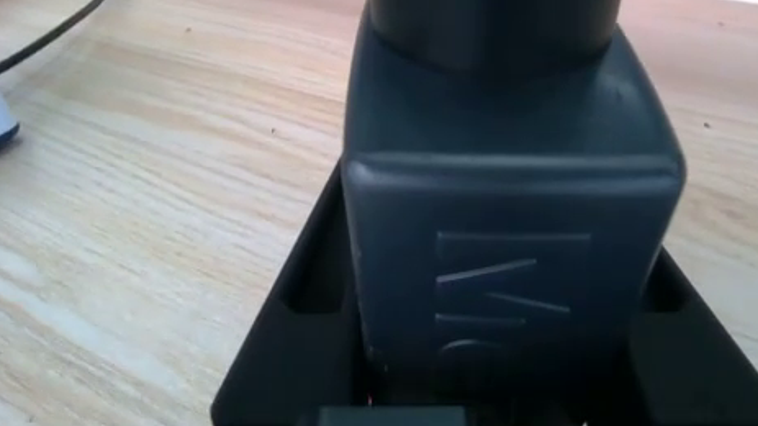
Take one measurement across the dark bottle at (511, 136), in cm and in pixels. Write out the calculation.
Physical span ≈ 3.7 cm
Edge pixels: (344, 138), (675, 136)
Apparent span = √((675 − 344)² + (138 − 136)²) = 331 px
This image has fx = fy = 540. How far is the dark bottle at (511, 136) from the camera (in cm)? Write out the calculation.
Depth = focal length × physical span / apparent span = 540 × 3.7 / 331 = 6.0 cm
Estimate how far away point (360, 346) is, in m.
0.08
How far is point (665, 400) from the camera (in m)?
0.07
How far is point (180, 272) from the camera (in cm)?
19.5
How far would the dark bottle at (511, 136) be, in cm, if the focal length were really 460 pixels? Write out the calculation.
Depth = focal length × physical span / apparent span = 460 × 3.7 / 331 = 5.1 cm
